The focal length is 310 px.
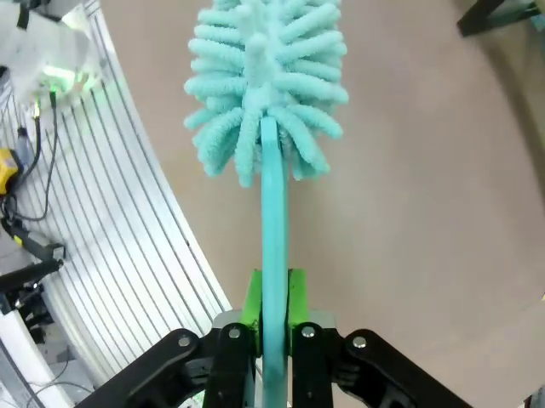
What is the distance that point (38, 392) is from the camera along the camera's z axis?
0.483 meters

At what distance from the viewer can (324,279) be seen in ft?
1.148

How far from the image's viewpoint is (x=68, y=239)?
543 mm

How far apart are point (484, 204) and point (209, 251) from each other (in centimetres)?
34.6

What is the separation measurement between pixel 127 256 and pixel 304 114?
51.7cm

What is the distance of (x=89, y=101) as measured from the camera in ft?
1.680

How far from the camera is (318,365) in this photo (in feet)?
0.287

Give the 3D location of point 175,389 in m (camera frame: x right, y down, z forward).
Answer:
(-0.034, 0.063, 0.092)

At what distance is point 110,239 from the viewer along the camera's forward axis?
0.531 metres

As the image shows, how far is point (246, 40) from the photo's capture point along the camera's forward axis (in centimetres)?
10.9

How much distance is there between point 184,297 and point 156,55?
1.317ft

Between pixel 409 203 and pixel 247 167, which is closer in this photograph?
pixel 247 167

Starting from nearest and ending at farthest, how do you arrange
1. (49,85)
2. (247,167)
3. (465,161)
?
(247,167)
(465,161)
(49,85)

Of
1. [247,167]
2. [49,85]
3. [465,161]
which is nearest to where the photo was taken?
[247,167]

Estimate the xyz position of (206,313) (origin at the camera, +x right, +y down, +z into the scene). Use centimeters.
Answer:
(-11.9, 18.7, 52.7)

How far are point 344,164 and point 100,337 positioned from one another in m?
0.603

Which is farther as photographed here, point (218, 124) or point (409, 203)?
point (409, 203)

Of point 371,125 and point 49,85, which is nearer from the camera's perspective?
point 371,125

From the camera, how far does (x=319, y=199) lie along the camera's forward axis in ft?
1.124

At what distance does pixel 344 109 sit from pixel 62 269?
630 mm

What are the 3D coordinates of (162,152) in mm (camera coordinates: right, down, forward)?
(-135, -70, 357)

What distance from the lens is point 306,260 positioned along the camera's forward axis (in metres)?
0.350

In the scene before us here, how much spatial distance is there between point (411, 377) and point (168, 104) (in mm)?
370
